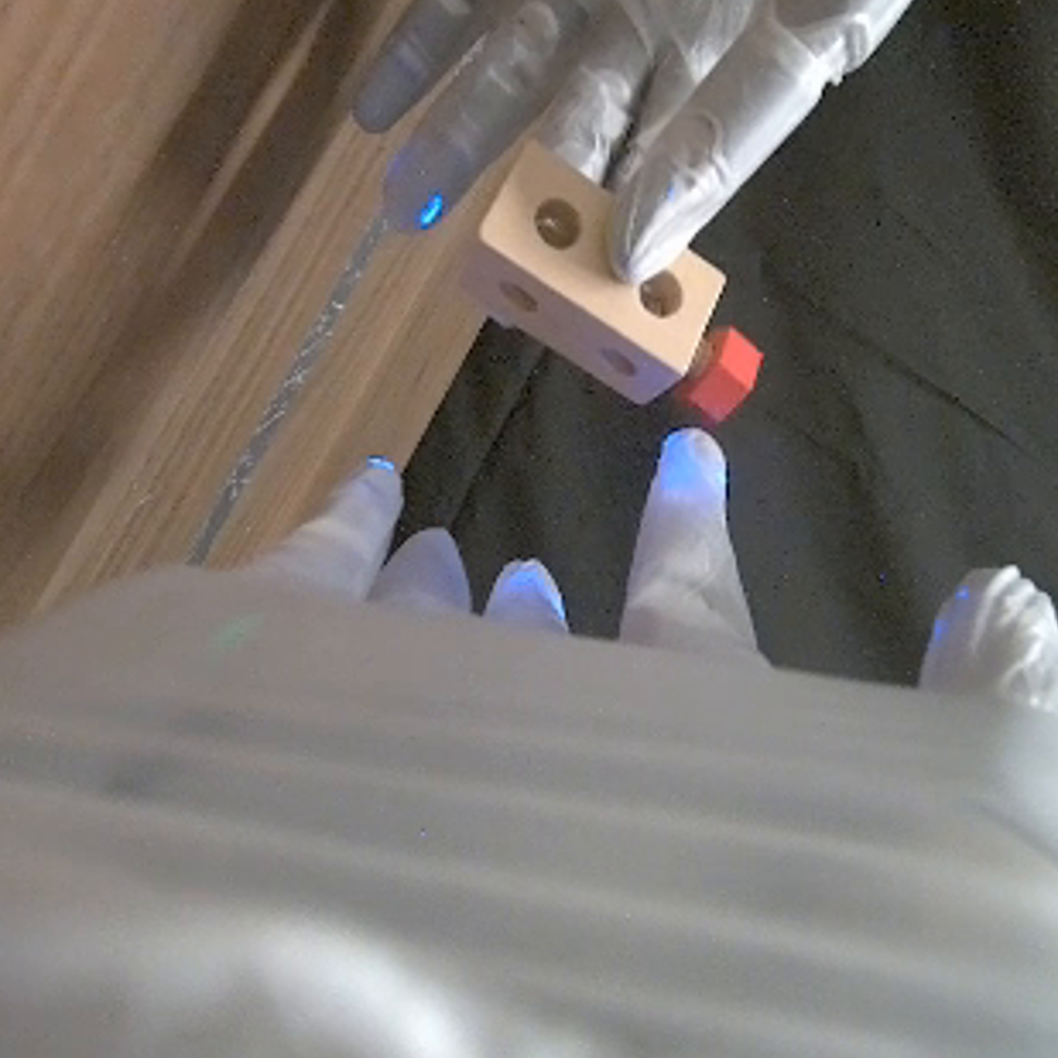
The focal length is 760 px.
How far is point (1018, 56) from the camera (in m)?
0.676
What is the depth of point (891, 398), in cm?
64.7
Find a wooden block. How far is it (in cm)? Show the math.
Location: (600, 268)
Endpoints: (483, 209), (697, 357)
Size in the image = √((697 - 483)² + (357 - 209)²) = 260 px
Actual size ≈ 5.9 cm
Depth = focal length × actual size / size in the image = 760 × 5.9 / 260 = 17.2 cm
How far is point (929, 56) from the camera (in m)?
0.670
